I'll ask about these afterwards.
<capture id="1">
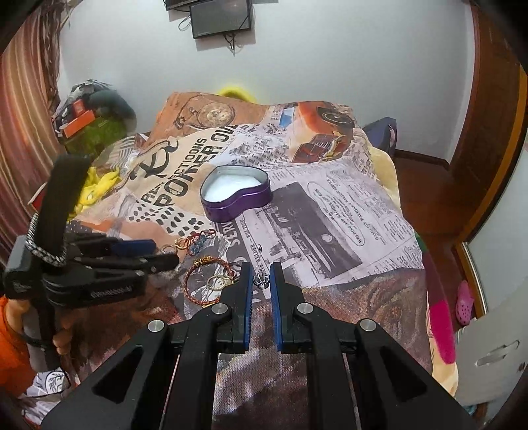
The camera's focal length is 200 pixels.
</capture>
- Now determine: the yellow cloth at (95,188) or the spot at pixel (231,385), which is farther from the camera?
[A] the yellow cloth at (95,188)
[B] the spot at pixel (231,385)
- A
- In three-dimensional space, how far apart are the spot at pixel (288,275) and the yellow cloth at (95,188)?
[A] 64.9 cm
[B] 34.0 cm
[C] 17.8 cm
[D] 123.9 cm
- A
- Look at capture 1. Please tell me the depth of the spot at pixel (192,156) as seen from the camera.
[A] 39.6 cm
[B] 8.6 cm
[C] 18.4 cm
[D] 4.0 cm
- A
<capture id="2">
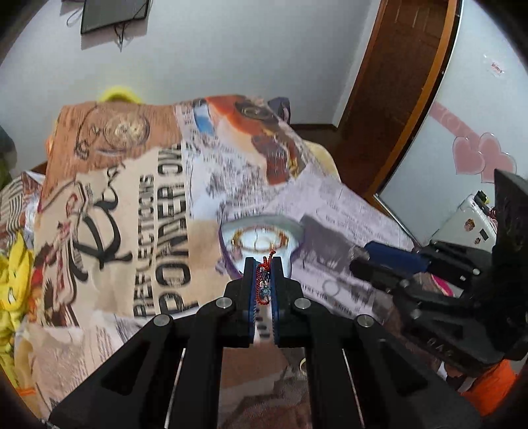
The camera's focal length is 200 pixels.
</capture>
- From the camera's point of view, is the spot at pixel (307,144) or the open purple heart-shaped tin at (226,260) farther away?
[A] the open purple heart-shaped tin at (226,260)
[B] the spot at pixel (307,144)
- B
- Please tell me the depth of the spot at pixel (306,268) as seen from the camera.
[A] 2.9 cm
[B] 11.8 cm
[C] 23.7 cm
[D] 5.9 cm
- C
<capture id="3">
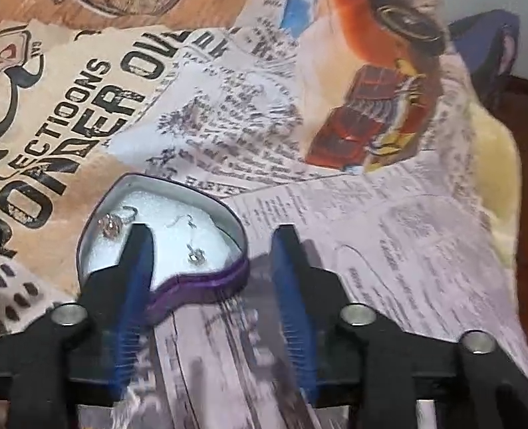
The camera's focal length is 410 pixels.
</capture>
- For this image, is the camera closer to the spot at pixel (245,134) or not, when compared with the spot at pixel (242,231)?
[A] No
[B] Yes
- A
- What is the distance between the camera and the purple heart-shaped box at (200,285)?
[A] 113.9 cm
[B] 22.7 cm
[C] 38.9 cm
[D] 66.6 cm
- B
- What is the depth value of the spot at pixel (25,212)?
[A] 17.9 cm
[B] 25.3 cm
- B
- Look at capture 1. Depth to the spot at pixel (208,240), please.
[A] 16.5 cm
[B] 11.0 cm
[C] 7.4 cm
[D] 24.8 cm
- D
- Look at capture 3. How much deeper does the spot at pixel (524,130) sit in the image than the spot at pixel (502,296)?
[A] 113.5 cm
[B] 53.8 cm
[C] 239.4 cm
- A
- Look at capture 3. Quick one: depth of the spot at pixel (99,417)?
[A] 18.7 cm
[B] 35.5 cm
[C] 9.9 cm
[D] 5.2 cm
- A
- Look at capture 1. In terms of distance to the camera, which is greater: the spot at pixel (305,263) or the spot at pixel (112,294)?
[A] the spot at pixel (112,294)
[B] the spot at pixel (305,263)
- B
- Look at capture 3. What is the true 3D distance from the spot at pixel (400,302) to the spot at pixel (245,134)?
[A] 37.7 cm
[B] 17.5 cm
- B
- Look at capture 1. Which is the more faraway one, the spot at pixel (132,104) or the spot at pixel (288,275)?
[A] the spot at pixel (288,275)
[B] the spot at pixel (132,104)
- B
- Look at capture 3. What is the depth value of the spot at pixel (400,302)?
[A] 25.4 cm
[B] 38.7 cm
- A
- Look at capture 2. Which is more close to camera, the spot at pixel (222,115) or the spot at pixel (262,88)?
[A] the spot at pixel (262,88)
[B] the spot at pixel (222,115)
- B
